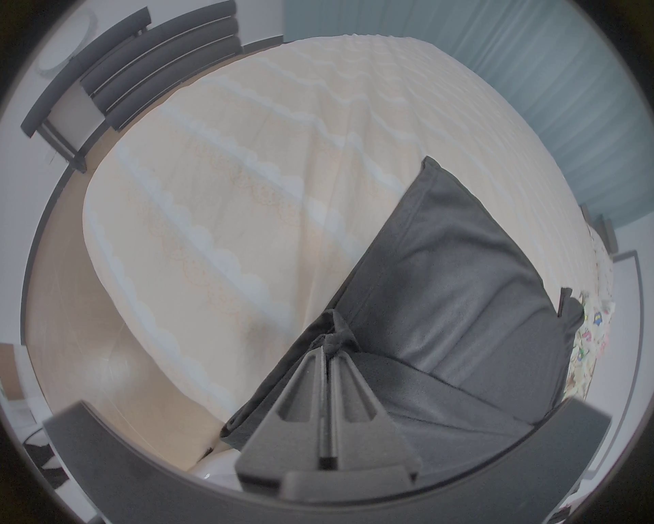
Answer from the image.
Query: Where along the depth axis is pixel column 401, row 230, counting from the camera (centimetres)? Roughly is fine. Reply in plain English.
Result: Looking through the camera, pixel column 401, row 230 is about 13 centimetres away.
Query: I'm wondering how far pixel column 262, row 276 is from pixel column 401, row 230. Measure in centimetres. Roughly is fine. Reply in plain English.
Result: The segment joining pixel column 401, row 230 and pixel column 262, row 276 has a length of 11 centimetres.
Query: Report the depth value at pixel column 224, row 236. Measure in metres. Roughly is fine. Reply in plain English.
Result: Seen from the camera, pixel column 224, row 236 lies at a depth of 0.12 metres.
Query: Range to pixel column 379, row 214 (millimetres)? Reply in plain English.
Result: From the lens, pixel column 379, row 214 is about 138 millimetres away.
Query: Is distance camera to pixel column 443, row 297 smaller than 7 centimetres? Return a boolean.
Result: false
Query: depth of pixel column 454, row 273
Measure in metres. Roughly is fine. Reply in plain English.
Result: Along the camera's viewing axis, pixel column 454, row 273 is 0.13 metres out.
